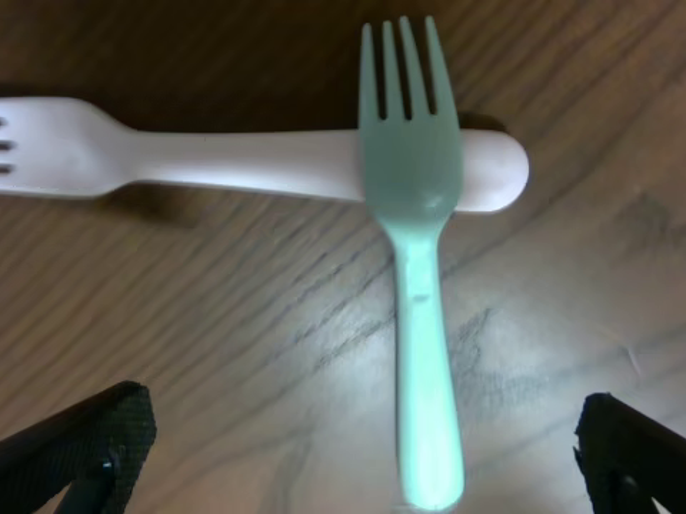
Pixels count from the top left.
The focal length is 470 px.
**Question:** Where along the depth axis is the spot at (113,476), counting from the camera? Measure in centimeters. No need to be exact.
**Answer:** 9cm or so.

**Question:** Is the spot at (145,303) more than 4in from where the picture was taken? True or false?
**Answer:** true

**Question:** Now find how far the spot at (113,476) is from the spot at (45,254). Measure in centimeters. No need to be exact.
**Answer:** Straight line: 8cm.

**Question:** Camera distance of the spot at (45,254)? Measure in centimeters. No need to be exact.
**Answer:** Estimated at 14cm.

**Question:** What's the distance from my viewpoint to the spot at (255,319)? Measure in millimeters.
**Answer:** Estimated at 147mm.

